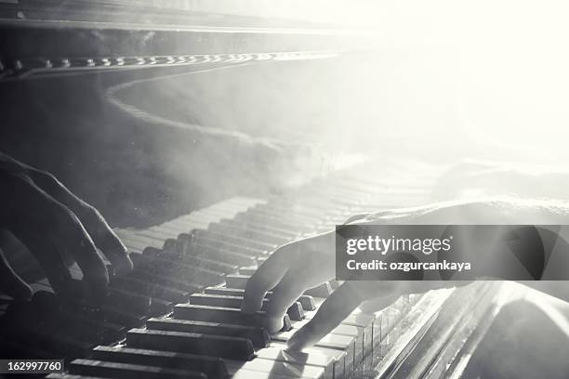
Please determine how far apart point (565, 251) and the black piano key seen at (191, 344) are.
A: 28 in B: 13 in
B
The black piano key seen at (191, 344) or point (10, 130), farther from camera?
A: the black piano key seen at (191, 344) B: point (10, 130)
B
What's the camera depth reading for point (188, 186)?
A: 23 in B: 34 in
B
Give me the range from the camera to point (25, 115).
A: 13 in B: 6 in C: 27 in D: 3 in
C
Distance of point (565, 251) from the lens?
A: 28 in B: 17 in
A
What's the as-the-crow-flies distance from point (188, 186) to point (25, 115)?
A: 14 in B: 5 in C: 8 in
C
